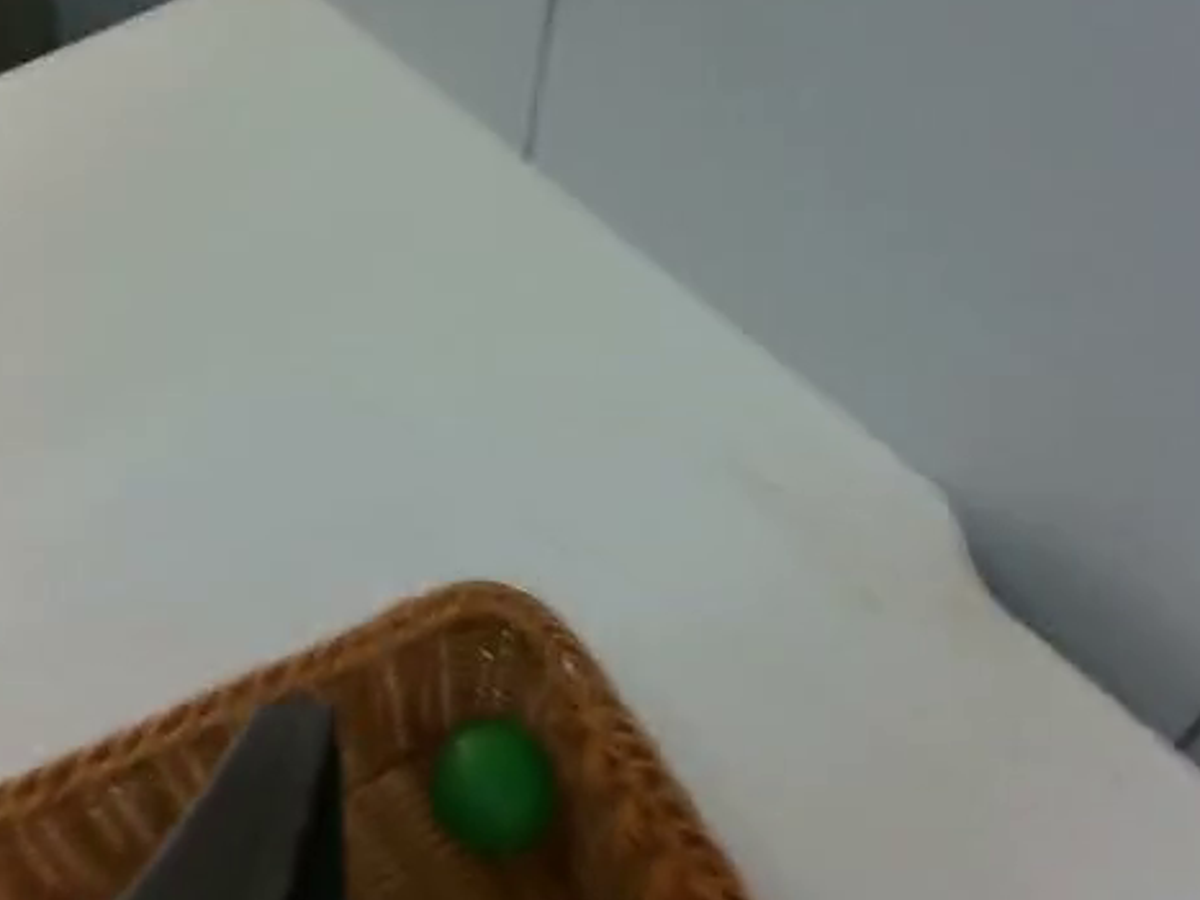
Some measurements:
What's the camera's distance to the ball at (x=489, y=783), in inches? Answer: Roughly 20.8 in.
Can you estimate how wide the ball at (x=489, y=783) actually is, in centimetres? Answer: About 4.4 cm, judging by the image.
